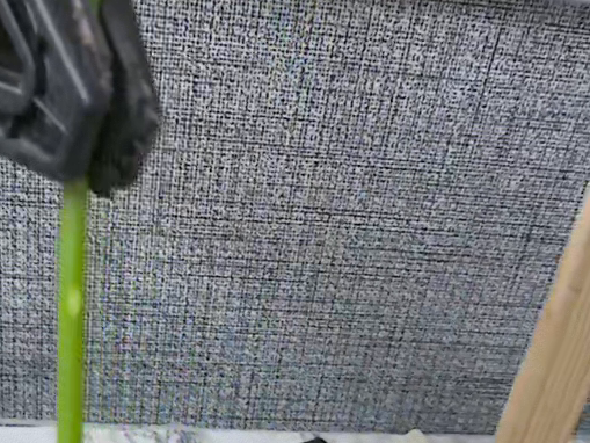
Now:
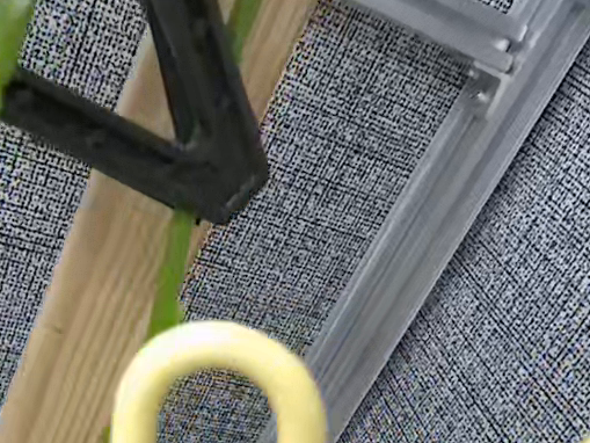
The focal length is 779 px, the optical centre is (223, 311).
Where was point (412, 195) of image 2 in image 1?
out of view
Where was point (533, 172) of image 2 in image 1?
out of view
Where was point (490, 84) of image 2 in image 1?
out of view
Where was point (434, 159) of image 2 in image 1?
out of view
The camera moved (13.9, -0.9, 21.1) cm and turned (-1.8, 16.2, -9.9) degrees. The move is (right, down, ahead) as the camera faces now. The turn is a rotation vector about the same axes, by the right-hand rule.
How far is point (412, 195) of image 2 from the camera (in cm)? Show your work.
In image 1: out of view, so can't triangulate
Depth by eye: about 55.3 cm
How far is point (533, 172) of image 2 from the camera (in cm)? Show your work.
In image 1: out of view, so can't triangulate
Depth by eye: about 52.9 cm
